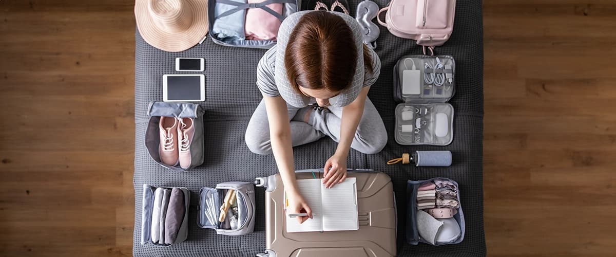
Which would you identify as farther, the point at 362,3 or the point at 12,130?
the point at 12,130

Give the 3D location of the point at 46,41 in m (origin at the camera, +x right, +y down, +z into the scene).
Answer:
(-1.24, -0.41, 1.81)

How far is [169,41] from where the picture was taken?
1.50m

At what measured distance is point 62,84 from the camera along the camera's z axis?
1812mm

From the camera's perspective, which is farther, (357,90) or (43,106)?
(43,106)

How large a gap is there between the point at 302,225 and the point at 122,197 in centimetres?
100

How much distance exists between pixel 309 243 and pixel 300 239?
3 centimetres

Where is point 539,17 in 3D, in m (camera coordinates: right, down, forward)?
(1.13, -0.54, 1.86)

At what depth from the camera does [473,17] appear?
1.51 m

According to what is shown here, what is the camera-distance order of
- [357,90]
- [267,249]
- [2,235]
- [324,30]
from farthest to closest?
[2,235] > [267,249] > [357,90] > [324,30]

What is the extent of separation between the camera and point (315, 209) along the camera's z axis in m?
1.29

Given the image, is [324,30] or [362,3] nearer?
[324,30]

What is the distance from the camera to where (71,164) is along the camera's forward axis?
180 cm

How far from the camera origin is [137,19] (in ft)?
4.98

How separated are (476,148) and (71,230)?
185 cm

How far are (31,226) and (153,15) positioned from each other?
1.19 meters

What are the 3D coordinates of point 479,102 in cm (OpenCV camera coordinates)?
(68, -10, 151)

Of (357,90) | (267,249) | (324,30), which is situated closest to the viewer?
(324,30)

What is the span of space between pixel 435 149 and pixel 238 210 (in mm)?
786

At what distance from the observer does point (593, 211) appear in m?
1.83

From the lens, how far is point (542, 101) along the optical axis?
1.84m

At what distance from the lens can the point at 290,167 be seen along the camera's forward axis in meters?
1.25

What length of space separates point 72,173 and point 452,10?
1.82 metres
